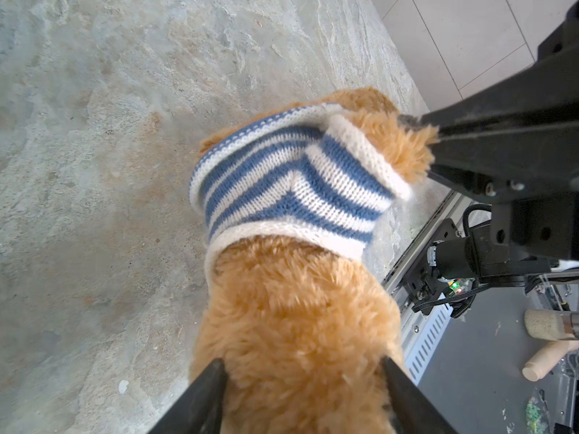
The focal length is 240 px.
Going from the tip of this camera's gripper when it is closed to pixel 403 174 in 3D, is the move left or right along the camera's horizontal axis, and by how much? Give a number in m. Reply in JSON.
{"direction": "right", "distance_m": 0.046}

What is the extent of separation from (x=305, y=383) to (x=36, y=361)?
0.225 m

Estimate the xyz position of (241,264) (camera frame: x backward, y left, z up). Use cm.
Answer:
(-10.6, 2.1, -2.0)

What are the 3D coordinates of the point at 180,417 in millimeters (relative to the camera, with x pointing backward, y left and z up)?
(-63, 29, -49)

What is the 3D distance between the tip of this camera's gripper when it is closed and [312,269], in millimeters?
37

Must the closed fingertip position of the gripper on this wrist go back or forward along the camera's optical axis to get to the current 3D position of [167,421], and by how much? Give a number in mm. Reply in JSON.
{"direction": "back", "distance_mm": 28}

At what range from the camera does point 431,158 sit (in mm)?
109

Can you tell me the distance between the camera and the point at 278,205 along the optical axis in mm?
107

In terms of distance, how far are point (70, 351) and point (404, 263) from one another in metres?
0.419

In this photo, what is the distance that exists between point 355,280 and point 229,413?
0.064m

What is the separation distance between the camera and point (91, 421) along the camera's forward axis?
18.7 centimetres

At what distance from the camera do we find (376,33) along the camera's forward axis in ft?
1.742

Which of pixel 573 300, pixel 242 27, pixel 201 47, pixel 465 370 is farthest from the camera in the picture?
pixel 573 300

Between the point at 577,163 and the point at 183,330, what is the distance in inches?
10.92

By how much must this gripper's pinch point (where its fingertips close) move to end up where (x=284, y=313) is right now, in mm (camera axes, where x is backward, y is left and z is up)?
(-1, 5, 21)

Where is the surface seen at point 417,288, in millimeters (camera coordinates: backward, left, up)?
(-380, -208, -109)

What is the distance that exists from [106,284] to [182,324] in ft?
0.236

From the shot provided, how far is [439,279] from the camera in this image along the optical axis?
40.5cm

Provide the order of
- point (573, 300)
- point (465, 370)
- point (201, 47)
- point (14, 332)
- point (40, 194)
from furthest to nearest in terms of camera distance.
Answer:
point (573, 300), point (465, 370), point (201, 47), point (40, 194), point (14, 332)

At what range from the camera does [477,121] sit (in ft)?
0.331

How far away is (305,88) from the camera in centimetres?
38.8

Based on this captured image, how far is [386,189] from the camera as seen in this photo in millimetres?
103

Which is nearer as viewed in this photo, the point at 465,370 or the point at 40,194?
the point at 40,194

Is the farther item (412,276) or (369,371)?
(412,276)

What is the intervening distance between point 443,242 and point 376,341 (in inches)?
15.67

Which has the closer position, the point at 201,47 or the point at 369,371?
the point at 369,371

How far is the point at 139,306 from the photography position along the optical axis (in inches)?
8.69
